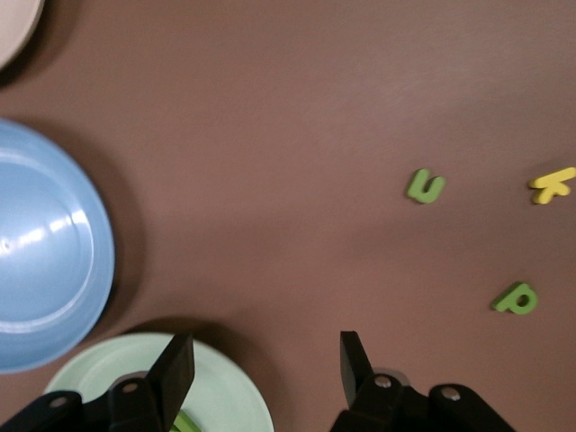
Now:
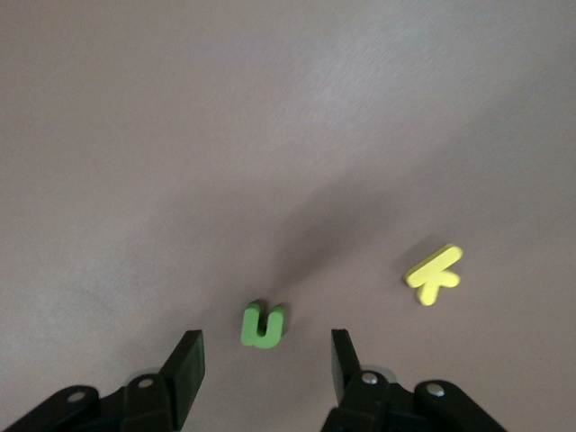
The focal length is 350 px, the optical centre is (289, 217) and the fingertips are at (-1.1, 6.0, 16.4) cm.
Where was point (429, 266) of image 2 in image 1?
[553, 176]
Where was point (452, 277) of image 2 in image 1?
[565, 188]
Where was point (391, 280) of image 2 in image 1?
[517, 182]
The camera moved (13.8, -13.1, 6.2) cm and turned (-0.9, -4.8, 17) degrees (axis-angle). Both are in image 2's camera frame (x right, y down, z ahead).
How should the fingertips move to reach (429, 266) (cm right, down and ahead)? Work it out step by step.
Match in image 1: (553, 176)
Lens distortion: small
Corrected for the turn = (553, 176) rotated by (0.9, 4.8, -17) degrees = (576, 82)
Shift in y = 82 - 266 = -184 px
Pixels from centre = 82 - 217 = -135 px
Depth = (focal length * move down - pixels from centre * move ahead) / shift = (350 * (-13.1) - (-135) * 6.2) / (-184) = (-4585 - (-837)) / (-184) = -3748 / (-184) = 20.4 cm
Right of the camera = (x - centre x) * depth / focal length = (429 - 289) * 20.4 / 350 = 8.2 cm
Down from the camera = (y - centre y) * depth / focal length = (266 - 217) * 20.4 / 350 = 2.9 cm
Offset = (right, down, depth) - fingertips = (8.2, 2.9, 20.4) - (-1.1, 6.0, 16.4) = (9.3, -3.1, 4.0) cm
Between the fingers? no
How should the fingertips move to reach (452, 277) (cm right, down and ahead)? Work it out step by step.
Match in image 1: (565, 188)
Lens distortion: small
Corrected for the turn = (565, 188) rotated by (0.9, 4.8, -17) degrees = (593, 90)
Shift in y = 90 - 277 = -187 px
Pixels from centre = 90 - 217 = -127 px
Depth = (focal length * move down - pixels from centre * move ahead) / shift = (350 * (-13.1) - (-127) * 6.2) / (-187) = (-4585 - (-787.4)) / (-187) = -3797.6 / (-187) = 20.3 cm
Right of the camera = (x - centre x) * depth / focal length = (452 - 289) * 20.3 / 350 = 9.5 cm
Down from the camera = (y - centre y) * depth / focal length = (277 - 217) * 20.3 / 350 = 3.5 cm
Offset = (right, down, depth) - fingertips = (9.5, 3.5, 20.3) - (-1.1, 6.0, 16.4) = (10.6, -2.5, 3.9) cm
Between the fingers? no
